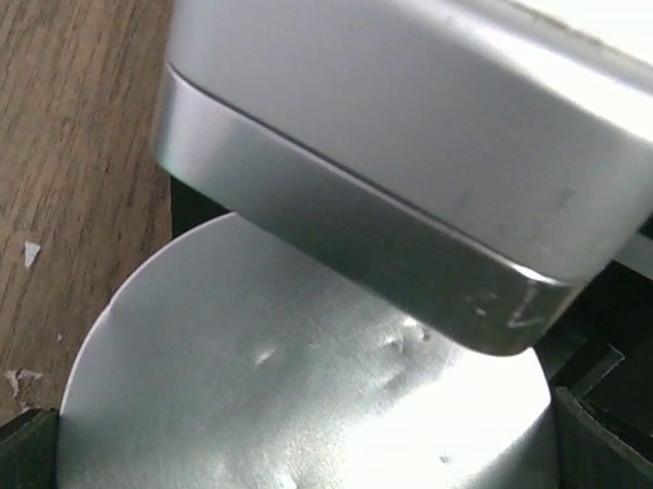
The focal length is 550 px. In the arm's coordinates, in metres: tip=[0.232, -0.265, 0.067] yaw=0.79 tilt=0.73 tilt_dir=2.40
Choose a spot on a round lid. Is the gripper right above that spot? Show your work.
Round lid: pixel (261, 415)
Going straight down, the gripper lands at: (306, 437)
Error right in the picture: about -0.007 m
Error up in the picture: about 0.004 m
Picture right, in the arm's axes = (cos(yaw), sin(yaw)) = (cos(0.79), sin(0.79)) = (0.704, 0.710)
Picture up, in the arm's axes = (-sin(yaw), cos(yaw)) = (-0.710, 0.704)
Move = error right * picture right + error up * picture up = -0.007 * (0.704, 0.710) + 0.004 * (-0.710, 0.704) = (-0.008, -0.002) m
New position = tip + move = (0.232, -0.265) + (-0.008, -0.002) = (0.224, -0.267) m
Length of the move = sqrt((-0.008)^2 + (-0.002)^2) = 0.008 m
Lined up (within 0.02 m)? 0.008 < 0.02, so yes
